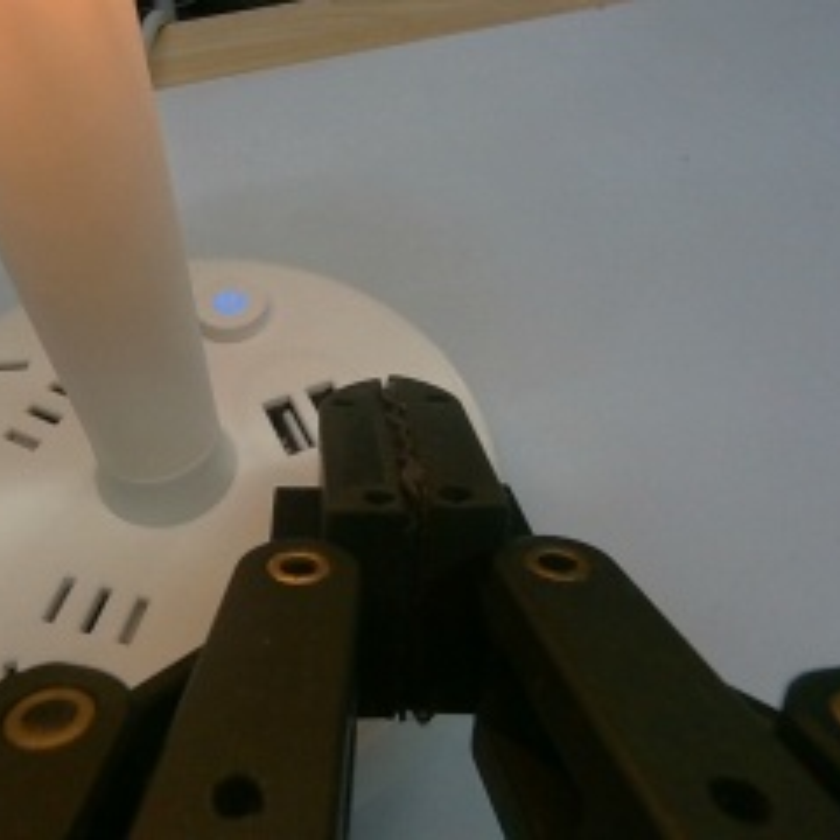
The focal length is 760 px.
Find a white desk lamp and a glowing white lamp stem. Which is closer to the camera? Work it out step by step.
White desk lamp: at (57, 509), depth: about 13.0 cm
Glowing white lamp stem: at (29, 78), depth: about 7.0 cm
Compare the depths: 7.0 < 13.0
Closer: glowing white lamp stem
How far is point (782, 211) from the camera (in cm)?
22.1
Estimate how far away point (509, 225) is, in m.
0.222
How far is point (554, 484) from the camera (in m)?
0.165
